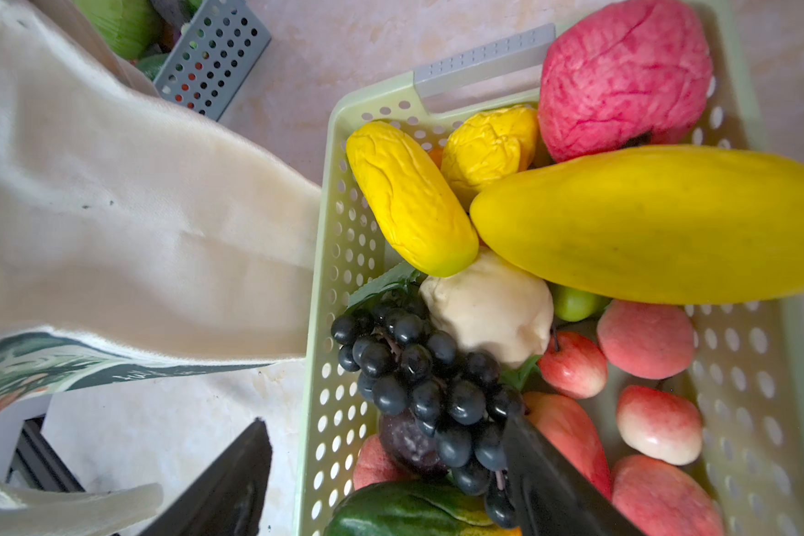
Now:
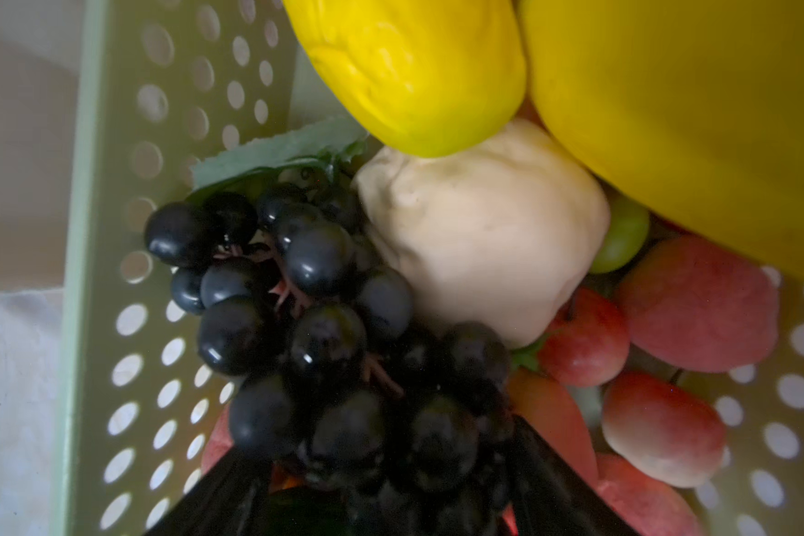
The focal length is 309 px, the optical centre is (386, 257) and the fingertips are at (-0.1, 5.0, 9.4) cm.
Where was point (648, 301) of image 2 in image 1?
[606, 332]
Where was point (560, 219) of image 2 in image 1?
[505, 296]
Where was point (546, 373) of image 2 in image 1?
[554, 388]
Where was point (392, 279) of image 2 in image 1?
[441, 334]
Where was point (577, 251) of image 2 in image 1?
[519, 310]
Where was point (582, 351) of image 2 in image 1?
[568, 367]
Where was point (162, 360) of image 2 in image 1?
[335, 396]
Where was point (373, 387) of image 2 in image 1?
[434, 381]
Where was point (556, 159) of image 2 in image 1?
[506, 268]
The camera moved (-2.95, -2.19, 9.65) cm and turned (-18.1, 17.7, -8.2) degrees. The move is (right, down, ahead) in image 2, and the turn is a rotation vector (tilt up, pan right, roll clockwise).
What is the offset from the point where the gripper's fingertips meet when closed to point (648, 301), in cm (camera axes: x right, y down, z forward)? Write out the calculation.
Same point in image 1: (606, 332)
Lens distortion: small
With the camera's turn undone = (606, 332) rotated by (18.1, -17.7, 8.2) degrees = (476, 248)
Shift in x = 476 − 648 = -172 px
Pixels from centre = 476 − 386 = 90 px
Depth = (focal length × move right − pixels from centre × move ahead) / shift = (309 × (-2.95) − 90 × 9.65) / (-172) = (-911.55 − 868.5) / (-172) = -1780.05 / (-172) = 10.3 cm
Right of the camera = (x − centre x) × depth / focal length = (648 − 386) × 10.3 / 309 = 8.7 cm
Down from the camera = (y − centre y) × depth / focal length = (301 − 257) × 10.3 / 309 = 1.5 cm
Offset = (right, down, depth) − fingertips = (8.7, 1.5, 10.3) − (-0.1, 5.0, 9.4) = (8.8, -3.5, 0.9) cm
Would the fingertips close on that exact spot? no
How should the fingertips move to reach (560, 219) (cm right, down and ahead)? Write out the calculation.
Same point in image 1: (505, 296)
Lens distortion: small
With the camera's turn undone = (505, 296) rotated by (18.1, -17.7, 8.2) degrees = (405, 207)
Shift in x = 405 − 560 = -155 px
Pixels from centre = 405 − 386 = 19 px
Depth = (focal length × move right − pixels from centre × move ahead) / shift = (309 × (-2.95) − 19 × 9.65) / (-155) = (-911.55 − 183.35) / (-155) = -1094.9 / (-155) = 7.1 cm
Right of the camera = (x − centre x) × depth / focal length = (560 − 386) × 7.1 / 309 = 4.0 cm
Down from the camera = (y − centre y) × depth / focal length = (219 − 257) × 7.1 / 309 = -0.9 cm
Offset = (right, down, depth) − fingertips = (4.0, -0.9, 7.1) − (-0.1, 5.0, 9.4) = (4.1, -5.9, -2.3) cm
Would the fingertips close on that exact spot? no
